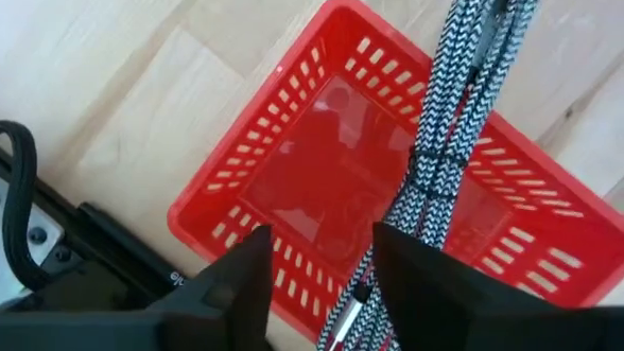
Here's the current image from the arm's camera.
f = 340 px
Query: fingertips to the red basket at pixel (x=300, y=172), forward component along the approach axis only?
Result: approx. 77 millimetres
